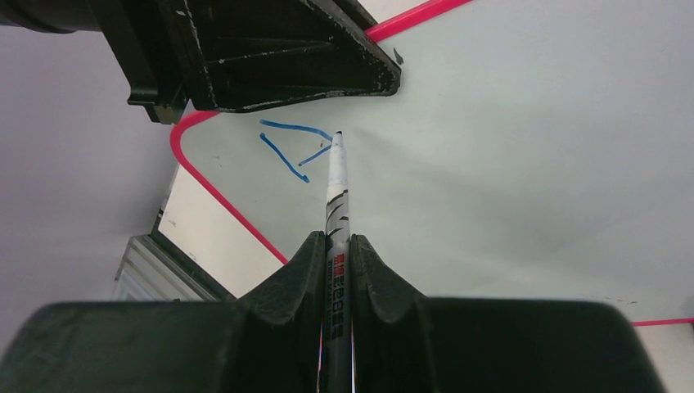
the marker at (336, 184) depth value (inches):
6.0
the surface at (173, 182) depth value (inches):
22.9
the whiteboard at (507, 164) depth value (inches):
7.7
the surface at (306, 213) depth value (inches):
9.3
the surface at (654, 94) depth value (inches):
6.2
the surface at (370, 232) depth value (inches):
9.7
